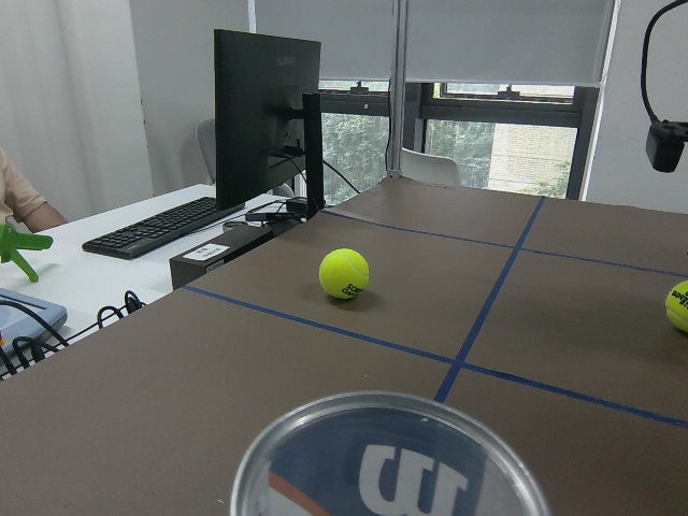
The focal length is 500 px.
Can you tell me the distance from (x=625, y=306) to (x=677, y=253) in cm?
28.5

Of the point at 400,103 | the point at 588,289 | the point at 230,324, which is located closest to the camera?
the point at 230,324

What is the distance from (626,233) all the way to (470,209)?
11.99 inches

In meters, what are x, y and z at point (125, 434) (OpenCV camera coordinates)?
(-0.191, 0.153, 0.436)

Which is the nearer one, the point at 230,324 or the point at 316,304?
the point at 230,324

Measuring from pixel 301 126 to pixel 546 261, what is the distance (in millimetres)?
672

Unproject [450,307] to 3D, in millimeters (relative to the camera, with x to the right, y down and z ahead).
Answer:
(143, 64, 667)

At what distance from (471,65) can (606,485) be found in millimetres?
2199

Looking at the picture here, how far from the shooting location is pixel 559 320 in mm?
636

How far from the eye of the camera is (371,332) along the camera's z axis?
60.5 cm

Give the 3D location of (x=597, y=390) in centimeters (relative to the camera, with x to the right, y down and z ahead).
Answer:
(25.6, 13.2, 50.3)

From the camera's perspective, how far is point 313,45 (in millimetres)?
1211

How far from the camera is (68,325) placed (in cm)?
80.3

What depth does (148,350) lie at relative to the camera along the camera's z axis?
0.56 m

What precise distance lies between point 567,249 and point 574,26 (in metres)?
1.62

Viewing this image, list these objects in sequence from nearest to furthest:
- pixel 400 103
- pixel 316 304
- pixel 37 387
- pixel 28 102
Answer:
1. pixel 37 387
2. pixel 316 304
3. pixel 400 103
4. pixel 28 102

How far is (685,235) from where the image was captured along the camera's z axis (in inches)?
37.28

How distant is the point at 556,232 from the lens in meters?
0.96

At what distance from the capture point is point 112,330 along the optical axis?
1.963 ft

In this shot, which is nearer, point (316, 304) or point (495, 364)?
point (495, 364)

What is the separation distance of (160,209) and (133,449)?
1.08 metres

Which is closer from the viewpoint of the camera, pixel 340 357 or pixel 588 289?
pixel 340 357

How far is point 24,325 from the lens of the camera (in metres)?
0.73
